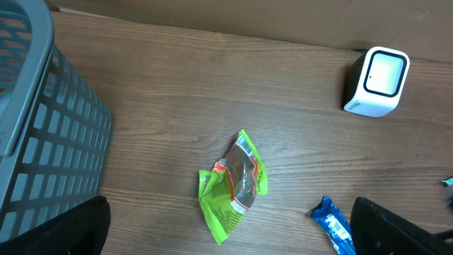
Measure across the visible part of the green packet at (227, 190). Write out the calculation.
Actual size: about 14.7 cm
Opposite edges: (204, 213), (260, 158)
Apparent size = sqrt((260 - 204)^2 + (213 - 158)^2) = 78 px
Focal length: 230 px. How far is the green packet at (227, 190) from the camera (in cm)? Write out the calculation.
Depth = focal length * actual size / apparent size = 230 * 14.7 / 78 = 43.3 cm
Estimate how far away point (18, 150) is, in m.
0.212
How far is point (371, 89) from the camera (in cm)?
45.7
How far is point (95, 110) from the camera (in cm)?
37.6
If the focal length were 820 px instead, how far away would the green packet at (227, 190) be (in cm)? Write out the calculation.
Depth = focal length * actual size / apparent size = 820 * 14.7 / 78 = 154.5 cm
